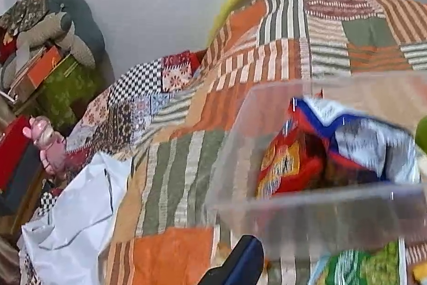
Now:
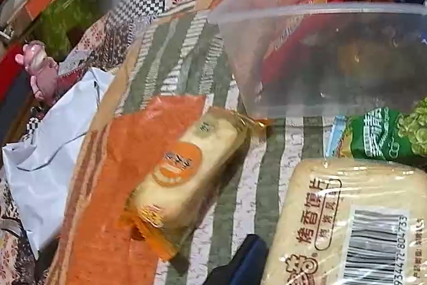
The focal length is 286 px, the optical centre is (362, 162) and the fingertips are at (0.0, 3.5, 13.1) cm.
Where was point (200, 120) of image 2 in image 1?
[211, 257]
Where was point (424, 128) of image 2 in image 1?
[380, 271]
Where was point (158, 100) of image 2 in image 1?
[173, 232]
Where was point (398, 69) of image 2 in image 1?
[366, 215]
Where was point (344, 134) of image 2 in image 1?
[323, 271]
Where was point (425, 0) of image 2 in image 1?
[378, 168]
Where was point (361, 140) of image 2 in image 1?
[333, 277]
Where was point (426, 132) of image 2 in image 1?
[380, 275]
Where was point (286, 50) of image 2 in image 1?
[270, 215]
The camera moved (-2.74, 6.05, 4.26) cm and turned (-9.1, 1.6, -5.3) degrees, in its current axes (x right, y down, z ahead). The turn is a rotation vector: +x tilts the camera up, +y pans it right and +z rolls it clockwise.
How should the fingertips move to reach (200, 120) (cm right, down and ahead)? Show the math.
Same point in image 1: (211, 257)
Lens distortion: too large to triangulate
Depth by eye ≈ 15.1 cm
Right of the camera ≈ -9.8 cm
Down from the camera ≈ -2.5 cm
From the fingertips = (right, down, depth) - fingertips = (-9.8, -2.5, 15.1) - (0.0, 3.5, 13.1) = (-9.8, -6.0, 2.0) cm
Between the fingers? no
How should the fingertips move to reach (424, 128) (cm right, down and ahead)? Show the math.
Same point in image 1: (380, 271)
Lens distortion: too large to triangulate
Depth by eye ≈ 12.9 cm
Right of the camera = (x - centre x) × depth / focal length = (424 - 362) × 12.9 / 286 = 2.8 cm
Down from the camera = (y - centre y) × depth / focal length = (128 - 162) × 12.9 / 286 = -1.5 cm
From the fingertips = (right, down, depth) - fingertips = (2.8, -1.5, 12.9) - (0.0, 3.5, 13.1) = (2.8, -5.0, -0.2) cm
Between the fingers? no
